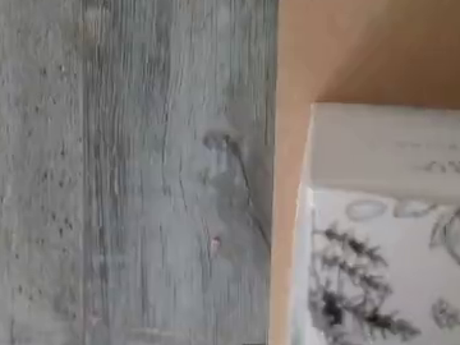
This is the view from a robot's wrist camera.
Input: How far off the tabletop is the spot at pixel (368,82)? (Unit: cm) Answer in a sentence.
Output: It's 0.0 cm up.
